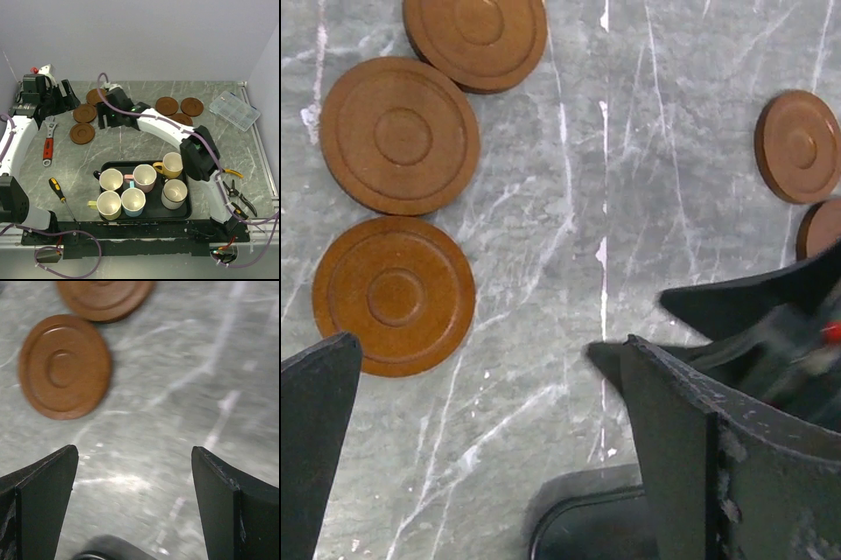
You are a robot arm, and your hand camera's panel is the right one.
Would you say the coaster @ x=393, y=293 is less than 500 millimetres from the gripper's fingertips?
yes
